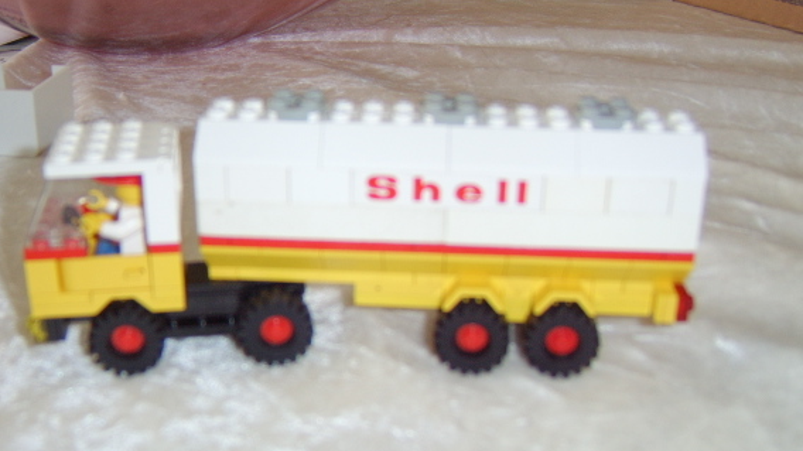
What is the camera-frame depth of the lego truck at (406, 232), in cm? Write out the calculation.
Edges: (31, 232), (700, 232)
Physical size across the line of sight ~ 18.8 cm
Size in pixels = 700 - 31 = 669 px
Focal length ~ 810 px
Distance from the camera = focal length * physical size / size in pixels = 810 * 18.8 / 669 = 22.8 cm
